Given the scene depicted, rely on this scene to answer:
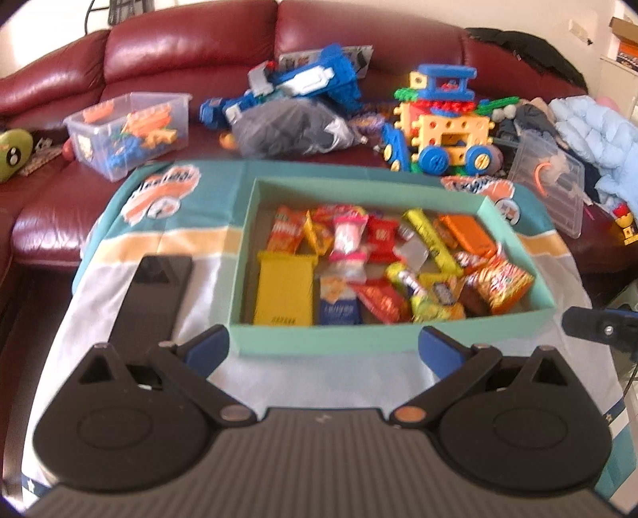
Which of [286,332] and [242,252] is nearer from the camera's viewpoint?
[286,332]

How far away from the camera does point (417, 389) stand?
0.886 feet

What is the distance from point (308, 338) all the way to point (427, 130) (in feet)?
1.704

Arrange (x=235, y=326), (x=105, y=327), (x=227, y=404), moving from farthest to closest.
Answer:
(x=105, y=327), (x=235, y=326), (x=227, y=404)

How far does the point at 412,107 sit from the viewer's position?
2.064 ft

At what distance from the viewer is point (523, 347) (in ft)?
1.004

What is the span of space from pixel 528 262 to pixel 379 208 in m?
0.241

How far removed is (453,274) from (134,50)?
4.150 ft

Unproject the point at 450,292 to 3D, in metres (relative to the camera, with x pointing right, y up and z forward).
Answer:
(0.152, -0.043, 0.329)

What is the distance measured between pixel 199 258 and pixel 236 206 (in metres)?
0.113

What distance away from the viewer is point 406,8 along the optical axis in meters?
0.869

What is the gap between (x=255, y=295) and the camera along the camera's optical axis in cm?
32.1

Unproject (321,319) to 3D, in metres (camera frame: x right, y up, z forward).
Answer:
(0.000, -0.065, 0.301)

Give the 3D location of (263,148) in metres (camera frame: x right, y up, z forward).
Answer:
(-0.127, 0.234, 0.606)

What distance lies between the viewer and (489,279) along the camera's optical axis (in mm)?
323

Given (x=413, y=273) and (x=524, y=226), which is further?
(x=524, y=226)

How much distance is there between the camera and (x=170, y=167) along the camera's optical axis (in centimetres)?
51.2

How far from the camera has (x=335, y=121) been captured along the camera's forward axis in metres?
0.645

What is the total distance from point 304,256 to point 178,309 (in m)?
0.168

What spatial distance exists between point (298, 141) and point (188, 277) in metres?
0.432

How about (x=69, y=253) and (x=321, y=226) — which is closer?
(x=321, y=226)

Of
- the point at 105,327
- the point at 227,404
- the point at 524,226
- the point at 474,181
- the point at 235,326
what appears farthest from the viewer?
the point at 474,181

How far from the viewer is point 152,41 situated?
748 millimetres
